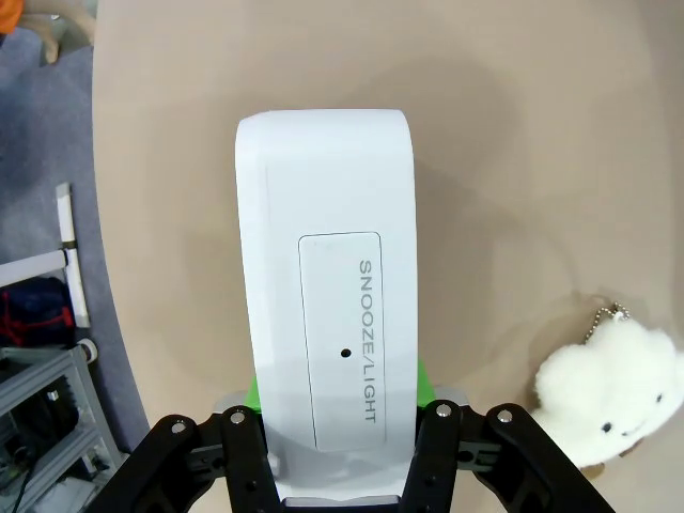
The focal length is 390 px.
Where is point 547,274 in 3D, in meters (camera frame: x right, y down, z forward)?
(0.098, 0.006, 0.166)

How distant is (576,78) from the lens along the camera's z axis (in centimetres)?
14.8

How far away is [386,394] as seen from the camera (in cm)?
10.4

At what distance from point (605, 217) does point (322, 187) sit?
0.15 meters

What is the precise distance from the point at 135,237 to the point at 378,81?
0.452 ft

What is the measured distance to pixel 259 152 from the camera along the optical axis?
0.09 m

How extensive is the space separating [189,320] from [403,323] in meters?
0.12

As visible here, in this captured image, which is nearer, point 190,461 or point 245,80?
point 190,461

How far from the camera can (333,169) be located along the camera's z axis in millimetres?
94

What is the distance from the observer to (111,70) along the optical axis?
160 millimetres

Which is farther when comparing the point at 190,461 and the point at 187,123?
the point at 187,123

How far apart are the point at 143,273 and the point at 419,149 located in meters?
0.14

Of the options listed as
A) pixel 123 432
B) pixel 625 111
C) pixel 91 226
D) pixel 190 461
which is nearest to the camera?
pixel 190 461

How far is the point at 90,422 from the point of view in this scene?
1.07 metres

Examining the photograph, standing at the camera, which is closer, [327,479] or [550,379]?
[327,479]

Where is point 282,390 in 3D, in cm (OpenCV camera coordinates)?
(-1.6, 3.5, 10.2)

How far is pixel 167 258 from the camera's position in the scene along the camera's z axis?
176mm

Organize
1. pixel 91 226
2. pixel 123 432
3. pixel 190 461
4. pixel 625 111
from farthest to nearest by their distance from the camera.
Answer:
1. pixel 123 432
2. pixel 91 226
3. pixel 625 111
4. pixel 190 461

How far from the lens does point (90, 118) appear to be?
1059 millimetres

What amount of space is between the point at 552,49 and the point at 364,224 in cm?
14.1

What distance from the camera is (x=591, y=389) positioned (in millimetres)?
144

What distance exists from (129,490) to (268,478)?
0.113ft

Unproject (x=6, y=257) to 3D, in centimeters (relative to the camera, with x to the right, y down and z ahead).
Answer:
(-139.3, -2.2, 117.8)
